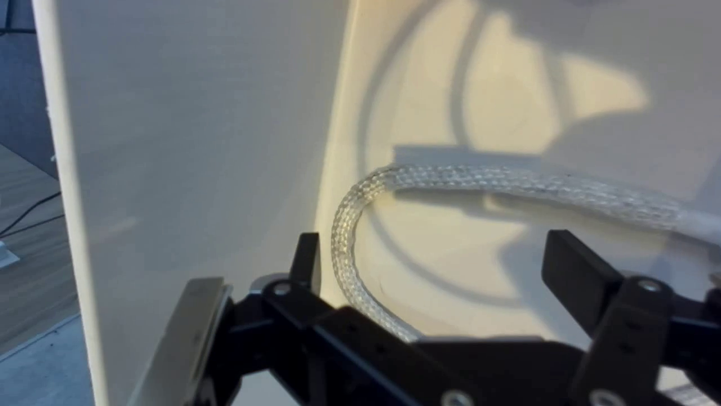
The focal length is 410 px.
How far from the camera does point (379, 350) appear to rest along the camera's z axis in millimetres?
85

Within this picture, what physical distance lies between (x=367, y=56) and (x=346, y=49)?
0.043 feet

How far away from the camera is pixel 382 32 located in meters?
0.23

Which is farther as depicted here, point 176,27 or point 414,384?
point 176,27

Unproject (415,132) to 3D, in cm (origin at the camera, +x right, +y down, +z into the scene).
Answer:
(3.1, -4.1, 23.7)

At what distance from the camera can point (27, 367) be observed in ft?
1.48

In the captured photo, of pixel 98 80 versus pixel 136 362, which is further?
pixel 136 362

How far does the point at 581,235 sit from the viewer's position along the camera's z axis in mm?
215

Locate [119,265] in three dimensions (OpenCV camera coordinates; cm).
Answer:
(-9.2, 2.4, 15.8)

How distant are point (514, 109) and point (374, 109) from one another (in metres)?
0.08

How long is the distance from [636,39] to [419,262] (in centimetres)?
16.0

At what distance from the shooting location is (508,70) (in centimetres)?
20.6

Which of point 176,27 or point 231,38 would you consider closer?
point 176,27

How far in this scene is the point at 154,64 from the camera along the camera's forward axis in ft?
0.46

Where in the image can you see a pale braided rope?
(350, 265)

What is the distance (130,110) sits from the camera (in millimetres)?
137

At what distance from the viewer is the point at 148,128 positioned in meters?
0.15

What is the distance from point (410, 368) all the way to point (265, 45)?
0.16 m
